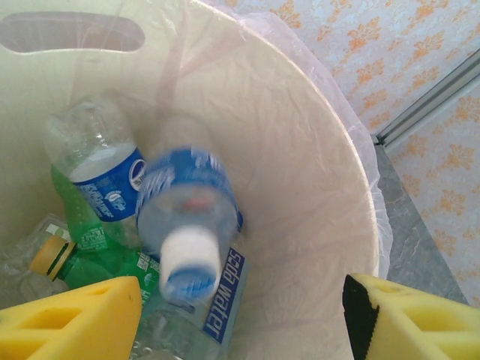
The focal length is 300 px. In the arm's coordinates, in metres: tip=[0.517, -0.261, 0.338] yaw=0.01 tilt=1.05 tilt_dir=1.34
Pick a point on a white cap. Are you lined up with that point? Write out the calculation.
White cap: pixel (190, 266)
Going straight down, the gripper lands at: (179, 322)
Error right in the picture ≈ -0.002 m
Error up in the picture ≈ 0.026 m
Picture right, in the arm's axes = (cos(yaw), sin(yaw)) = (cos(0.01), sin(0.01)) = (1.000, 0.010)
Picture up, in the arm's axes = (-sin(yaw), cos(yaw)) = (-0.010, 1.000)
Move = error right × picture right + error up × picture up = -0.002 × (1.000, 0.010) + 0.026 × (-0.010, 1.000) = (-0.002, 0.026) m
Target = tip + move = (0.517, -0.261) + (-0.002, 0.026) = (0.515, -0.235) m
Distance to move = √((-0.002)² + 0.026²) = 0.026 m
Lined up (within 0.02 m)? 0.026 ≥ 0.02, so no
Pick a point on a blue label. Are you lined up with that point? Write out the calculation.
Blue label: pixel (110, 193)
Going straight down, the gripper lands at: (179, 322)
Error right in the picture ≈ -0.056 m
Error up in the picture ≈ 0.090 m
Picture right, in the arm's axes = (cos(yaw), sin(yaw)) = (cos(0.01), sin(0.01)) = (1.000, 0.010)
Picture up, in the arm's axes = (-sin(yaw), cos(yaw)) = (-0.010, 1.000)
Move = error right × picture right + error up × picture up = -0.056 × (1.000, 0.010) + 0.090 × (-0.010, 1.000) = (-0.057, 0.089) m
Target = tip + move = (0.517, -0.261) + (-0.057, 0.089) = (0.460, -0.172) m
Distance to move = √((-0.057)² + 0.089²) = 0.106 m
Lined up (within 0.02 m)? 0.106 ≥ 0.02, so no
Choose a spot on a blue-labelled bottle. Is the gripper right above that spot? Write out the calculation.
Blue-labelled bottle: pixel (91, 145)
Going straight down, the gripper lands at: (179, 322)
Error right in the picture ≈ -0.077 m
Error up in the picture ≈ 0.121 m
Picture right, in the arm's axes = (cos(yaw), sin(yaw)) = (cos(0.01), sin(0.01)) = (1.000, 0.010)
Picture up, in the arm's axes = (-sin(yaw), cos(yaw)) = (-0.010, 1.000)
Move = error right × picture right + error up × picture up = -0.077 × (1.000, 0.010) + 0.121 × (-0.010, 1.000) = (-0.078, 0.120) m
Target = tip + move = (0.517, -0.261) + (-0.078, 0.120) = (0.439, -0.141) m
Distance to move = √((-0.078)² + 0.120²) = 0.143 m
Lined up (within 0.02 m)? 0.143 ≥ 0.02, so no
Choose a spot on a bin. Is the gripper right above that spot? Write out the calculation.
Bin: pixel (295, 146)
Going straight down, the gripper lands at: (179, 322)
Error right in the picture ≈ 0.065 m
Error up in the picture ≈ 0.115 m
Picture right, in the arm's axes = (cos(yaw), sin(yaw)) = (cos(0.01), sin(0.01)) = (1.000, 0.010)
Picture up, in the arm's axes = (-sin(yaw), cos(yaw)) = (-0.010, 1.000)
Move = error right × picture right + error up × picture up = 0.065 × (1.000, 0.010) + 0.115 × (-0.010, 1.000) = (0.064, 0.116) m
Target = tip + move = (0.517, -0.261) + (0.064, 0.116) = (0.581, -0.145) m
Distance to move = √(0.064² + 0.116²) = 0.132 m
Lined up (within 0.02 m)? 0.132 ≥ 0.02, so no
